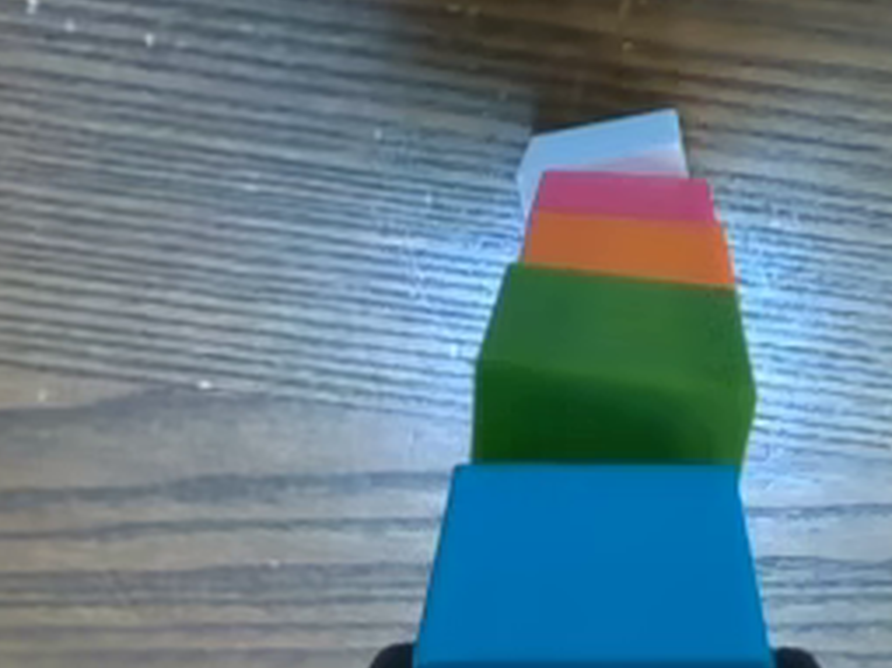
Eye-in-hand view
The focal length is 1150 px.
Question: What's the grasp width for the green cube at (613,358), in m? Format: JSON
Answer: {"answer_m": 0.027}

